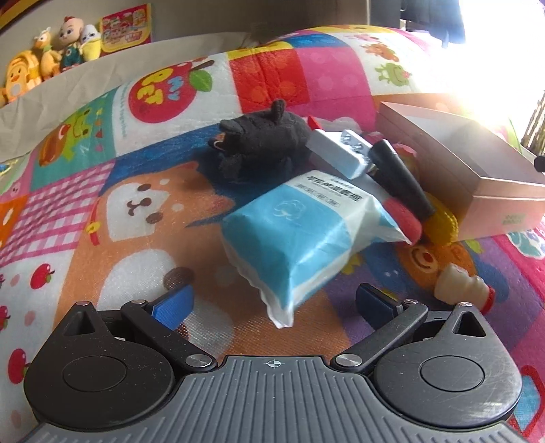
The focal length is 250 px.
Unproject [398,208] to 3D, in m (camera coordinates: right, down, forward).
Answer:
(0.095, -0.012, 0.177)

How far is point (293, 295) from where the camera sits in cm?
12.0

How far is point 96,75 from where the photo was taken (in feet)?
2.247

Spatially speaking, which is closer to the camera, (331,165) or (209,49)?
(331,165)

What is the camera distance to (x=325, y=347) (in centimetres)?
12.8

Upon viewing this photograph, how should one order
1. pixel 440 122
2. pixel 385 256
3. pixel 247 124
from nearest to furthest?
pixel 385 256 < pixel 247 124 < pixel 440 122

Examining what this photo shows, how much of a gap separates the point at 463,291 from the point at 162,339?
0.167m

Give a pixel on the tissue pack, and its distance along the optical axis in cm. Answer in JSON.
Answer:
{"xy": [300, 239], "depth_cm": 13.0}

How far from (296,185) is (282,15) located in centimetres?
109.5

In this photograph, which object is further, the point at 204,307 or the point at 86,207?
the point at 86,207

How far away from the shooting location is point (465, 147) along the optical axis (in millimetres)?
326

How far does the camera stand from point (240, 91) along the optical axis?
1.047ft

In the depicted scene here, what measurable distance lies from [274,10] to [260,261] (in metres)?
1.165

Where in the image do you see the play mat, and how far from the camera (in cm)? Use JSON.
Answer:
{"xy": [136, 211], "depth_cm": 22.4}

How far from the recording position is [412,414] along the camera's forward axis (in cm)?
3.6

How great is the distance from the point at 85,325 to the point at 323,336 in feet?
0.395

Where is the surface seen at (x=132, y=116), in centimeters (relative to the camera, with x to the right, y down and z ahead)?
(-21.1, -16.3, 31.8)

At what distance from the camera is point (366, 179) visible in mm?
198

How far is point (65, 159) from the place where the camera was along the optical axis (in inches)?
12.22
